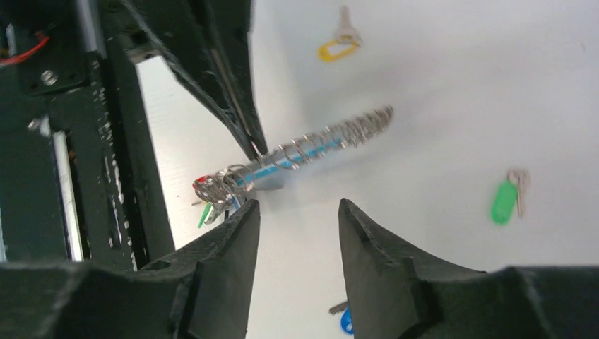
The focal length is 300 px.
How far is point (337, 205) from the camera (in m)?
0.321
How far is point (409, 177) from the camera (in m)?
0.329
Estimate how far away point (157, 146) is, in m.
0.328
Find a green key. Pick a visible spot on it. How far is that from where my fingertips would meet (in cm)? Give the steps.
Where the fingertips would meet: pixel (298, 204), depth ~ 14.9 cm
Green key: pixel (506, 198), depth ~ 32.2 cm
Forward = object depth - fingertip depth = 32.2 - 14.9 = 17.3 cm
Right of the fingertips ~ 22.0 cm
Down from the fingertips ~ 1.3 cm
Total distance = sqrt(forward**2 + right**2 + down**2) = sqrt(17.3**2 + 22.0**2 + 1.3**2) = 28.0 cm
